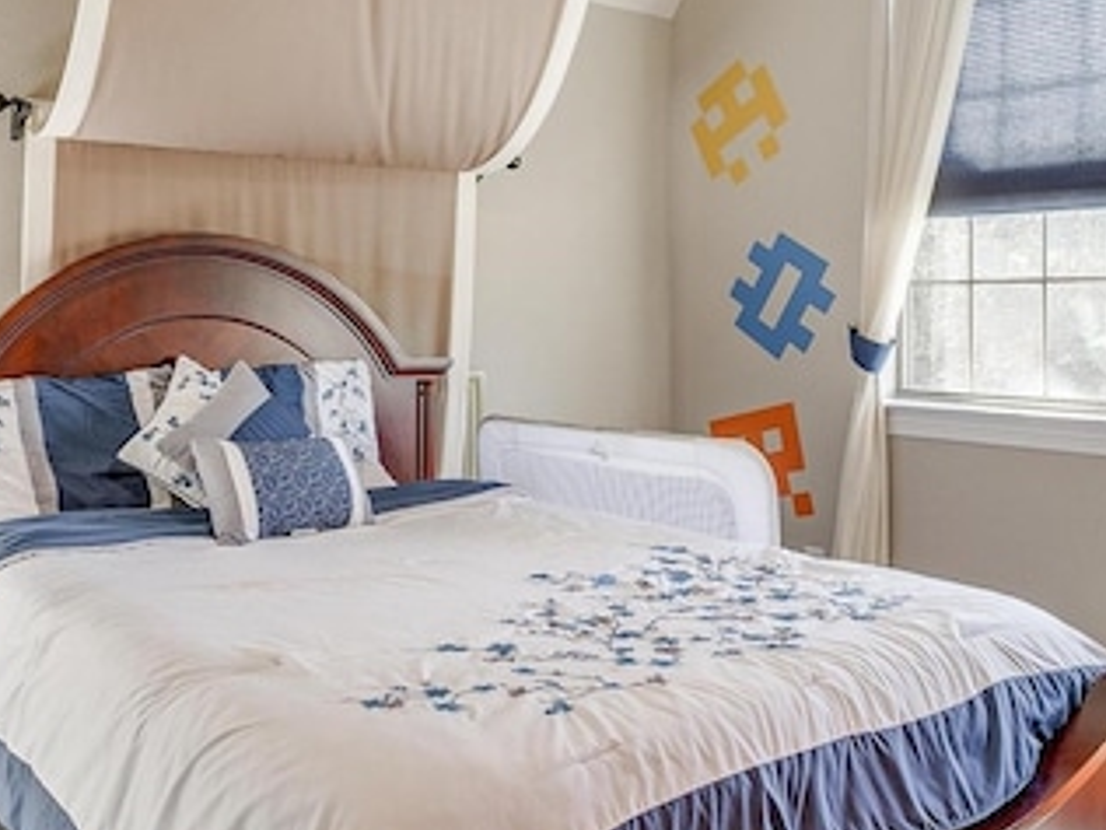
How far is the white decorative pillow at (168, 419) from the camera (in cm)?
299.6
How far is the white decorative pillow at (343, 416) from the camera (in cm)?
338.3
